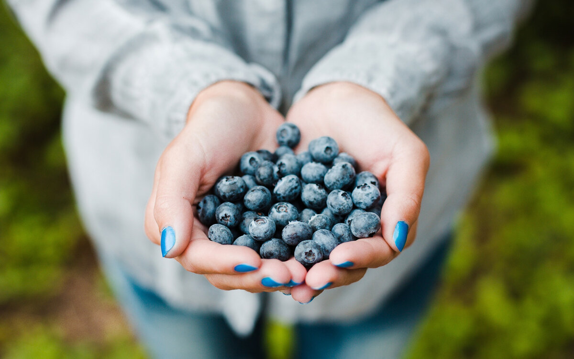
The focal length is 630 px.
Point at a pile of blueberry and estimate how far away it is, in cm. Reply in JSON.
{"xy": [293, 200], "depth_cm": 37.7}
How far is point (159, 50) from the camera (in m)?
0.376
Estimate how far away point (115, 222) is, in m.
0.455
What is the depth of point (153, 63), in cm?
37.5
